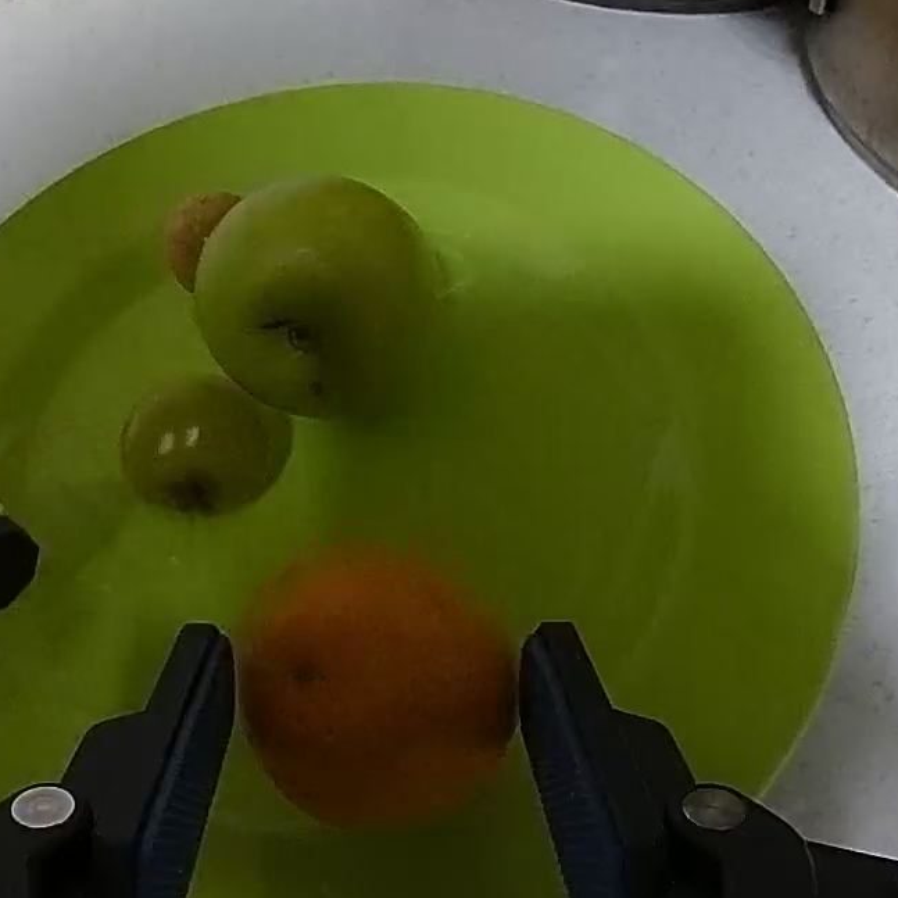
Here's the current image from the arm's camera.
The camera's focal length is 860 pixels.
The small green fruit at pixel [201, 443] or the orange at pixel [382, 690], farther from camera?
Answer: the small green fruit
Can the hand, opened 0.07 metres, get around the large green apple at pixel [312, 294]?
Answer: yes
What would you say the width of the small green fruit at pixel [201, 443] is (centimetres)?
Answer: around 3.2 centimetres
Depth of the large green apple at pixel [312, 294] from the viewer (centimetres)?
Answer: around 15.6 centimetres
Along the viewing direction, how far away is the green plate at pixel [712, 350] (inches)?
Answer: around 6.9 inches
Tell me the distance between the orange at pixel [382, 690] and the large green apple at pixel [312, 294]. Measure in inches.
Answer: around 2.9 inches
